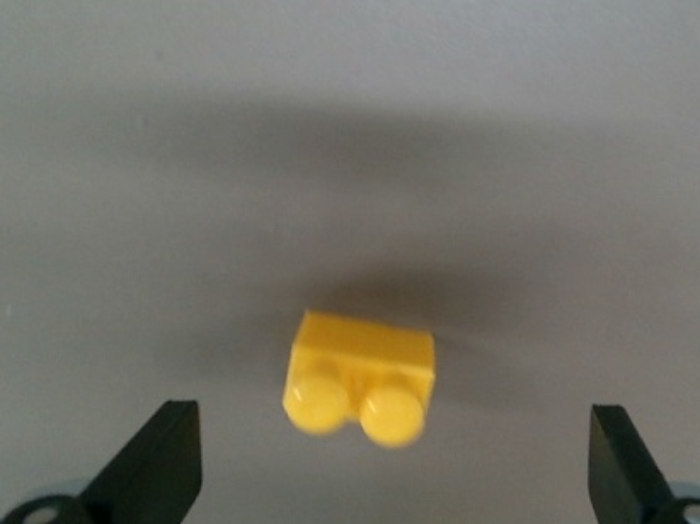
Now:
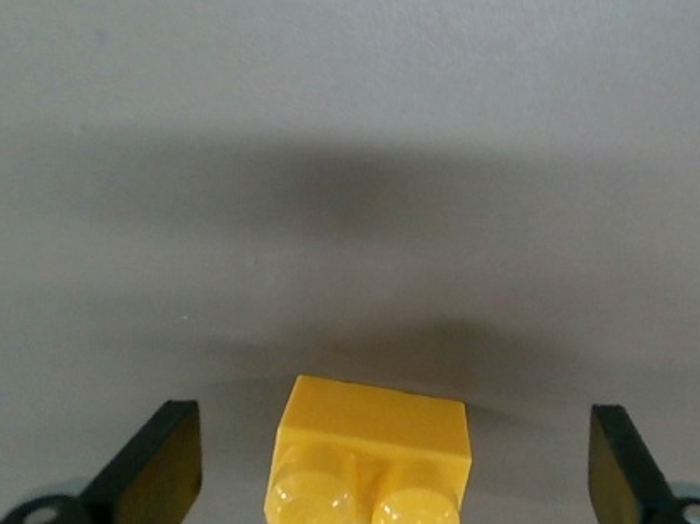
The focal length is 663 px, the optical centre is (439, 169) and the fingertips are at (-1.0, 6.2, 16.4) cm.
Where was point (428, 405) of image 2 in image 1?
[405, 335]
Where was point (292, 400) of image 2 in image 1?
[302, 327]
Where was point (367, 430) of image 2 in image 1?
[359, 350]
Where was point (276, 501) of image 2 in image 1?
[292, 397]
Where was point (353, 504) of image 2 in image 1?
[348, 402]
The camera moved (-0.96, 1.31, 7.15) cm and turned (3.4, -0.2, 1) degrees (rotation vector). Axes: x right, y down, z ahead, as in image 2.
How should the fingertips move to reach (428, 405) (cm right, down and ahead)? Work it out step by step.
Same point in image 1: (405, 335)
Lens distortion: small
With the camera's turn undone = (405, 335) rotated by (-3.4, 0.2, -1) degrees = (410, 378)
Shift in y = 378 − 405 = -27 px
Pixels from centre = 378 − 169 = 209 px
Depth = (focal length × move down − pixels from centre × move ahead) ÷ shift = (663 × 1.31 − 209 × 7.15) ÷ (-27) = (868.53 − 1494.35) ÷ (-27) = -625.82 ÷ (-27) = 23.2 cm
Right of the camera = (x − centre x) × depth ÷ focal length = (428 − 439) × 23.2 ÷ 663 = -0.4 cm
Down from the camera = (y − centre y) × depth ÷ focal length = (405 − 169) × 23.2 ÷ 663 = 8.3 cm
From the fingertips = (right, down, depth) − fingertips = (-0.4, 8.3, 23.2) − (-1.0, 6.2, 16.4) = (0.6, 2.1, 6.8) cm
Would closing now pinch that exact spot? no
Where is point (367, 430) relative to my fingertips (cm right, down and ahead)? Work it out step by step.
Same point in image 1: (359, 350)
Lens distortion: small
With the camera's turn undone = (359, 350) rotated by (-3.4, 0.2, -1) degrees = (363, 394)
Shift in y = 394 − 430 = -36 px
Pixels from centre = 394 − 169 = 225 px
Depth = (focal length × move down − pixels from centre × move ahead) ÷ shift = (663 × 1.31 − 225 × 7.15) ÷ (-36) = (868.53 − 1608.75) ÷ (-36) = -740.22 ÷ (-36) = 20.6 cm
Right of the camera = (x − centre x) × depth ÷ focal length = (367 − 439) × 20.6 ÷ 663 = -2.2 cm
Down from the camera = (y − centre y) × depth ÷ focal length = (430 − 169) × 20.6 ÷ 663 = 8.1 cm
From the fingertips = (right, down, depth) − fingertips = (-2.2, 8.1, 20.6) − (-1.0, 6.2, 16.4) = (-1.2, 1.9, 4.2) cm
Would closing now pinch that exact spot? no
